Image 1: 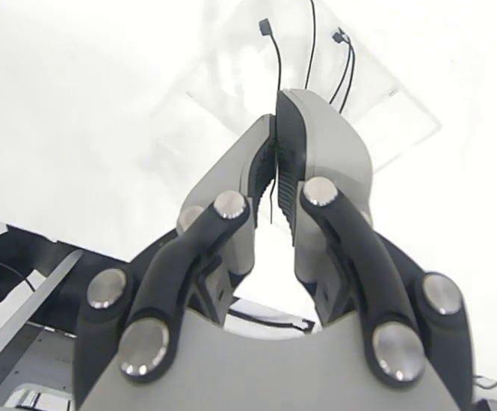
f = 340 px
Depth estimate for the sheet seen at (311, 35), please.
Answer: ~14.5 cm
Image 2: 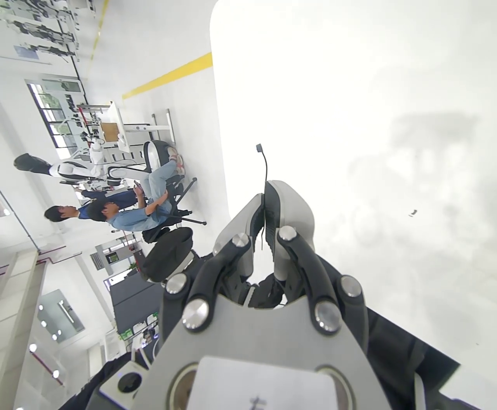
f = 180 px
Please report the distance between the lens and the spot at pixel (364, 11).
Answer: ~21.7 cm
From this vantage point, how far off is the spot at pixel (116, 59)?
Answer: ~342.2 cm
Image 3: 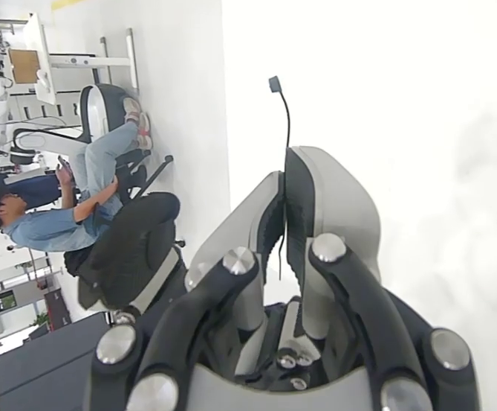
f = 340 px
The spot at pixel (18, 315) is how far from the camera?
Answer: ~566.6 cm
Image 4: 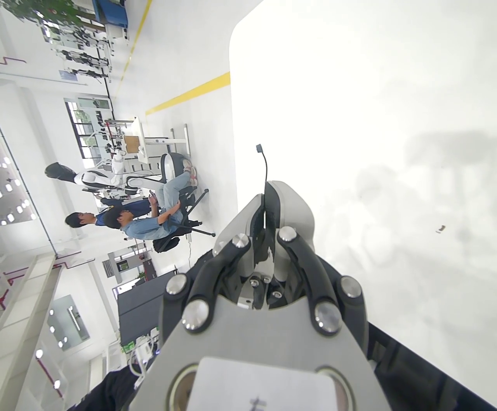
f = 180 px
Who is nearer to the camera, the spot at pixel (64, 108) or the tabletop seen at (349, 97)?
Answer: the tabletop seen at (349, 97)
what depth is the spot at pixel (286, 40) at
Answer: ~32.3 cm
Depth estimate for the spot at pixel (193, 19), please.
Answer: ~184.4 cm
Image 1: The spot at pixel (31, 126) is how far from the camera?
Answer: ~20.5 cm
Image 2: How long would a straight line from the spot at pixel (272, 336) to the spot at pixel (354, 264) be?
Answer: ~32.8 cm
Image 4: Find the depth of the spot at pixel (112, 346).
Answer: ~469.6 cm
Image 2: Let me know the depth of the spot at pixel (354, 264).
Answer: ~32.0 cm
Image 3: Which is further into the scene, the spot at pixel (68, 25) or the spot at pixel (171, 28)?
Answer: the spot at pixel (68, 25)
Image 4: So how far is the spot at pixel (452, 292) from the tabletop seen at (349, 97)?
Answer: ~29.5 cm
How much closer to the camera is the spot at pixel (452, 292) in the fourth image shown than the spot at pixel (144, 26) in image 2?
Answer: 198.2 cm
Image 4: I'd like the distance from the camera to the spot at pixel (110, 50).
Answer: ~453.0 cm
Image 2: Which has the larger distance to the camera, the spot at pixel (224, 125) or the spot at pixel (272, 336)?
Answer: the spot at pixel (224, 125)
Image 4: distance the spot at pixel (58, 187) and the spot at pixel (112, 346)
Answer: ~450.9 cm
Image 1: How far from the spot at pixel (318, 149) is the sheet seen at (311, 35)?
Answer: ~8.1 cm
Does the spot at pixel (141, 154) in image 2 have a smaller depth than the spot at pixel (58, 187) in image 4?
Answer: yes
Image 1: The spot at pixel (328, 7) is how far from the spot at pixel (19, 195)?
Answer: ~23.7 cm
